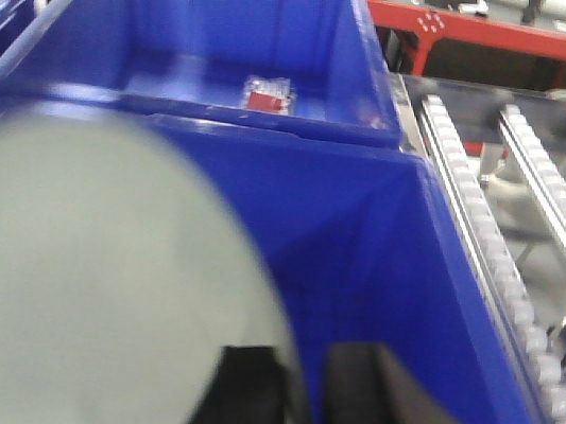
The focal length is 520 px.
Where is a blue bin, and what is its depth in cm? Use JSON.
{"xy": [173, 57], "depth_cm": 82.7}
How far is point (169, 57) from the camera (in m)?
0.83
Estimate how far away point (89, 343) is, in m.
0.17
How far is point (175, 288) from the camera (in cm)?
15.2
